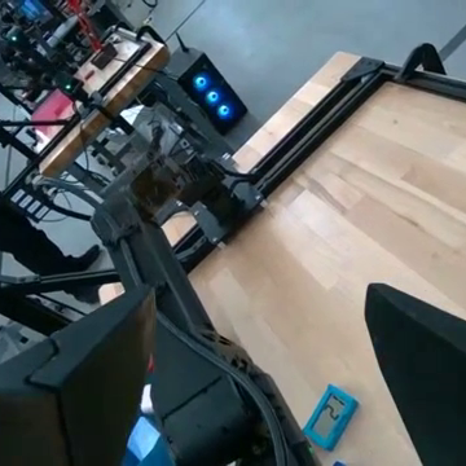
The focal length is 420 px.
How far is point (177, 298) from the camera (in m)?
0.31
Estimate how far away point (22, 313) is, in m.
0.70
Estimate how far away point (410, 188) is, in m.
0.59
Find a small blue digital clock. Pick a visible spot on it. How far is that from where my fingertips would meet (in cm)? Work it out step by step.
Where the fingertips would meet: pixel (268, 301), depth ≈ 10.9 cm
Small blue digital clock: pixel (337, 407), depth ≈ 47.0 cm
Forward = object depth - fingertip depth = 47.0 - 10.9 = 36.1 cm
Right of the fingertips ≈ 11.3 cm
Down from the fingertips ≈ 18.0 cm
Straight-line distance = √(forward² + right² + down²) = √(36.1² + 11.3² + 18.0²) = 41.9 cm
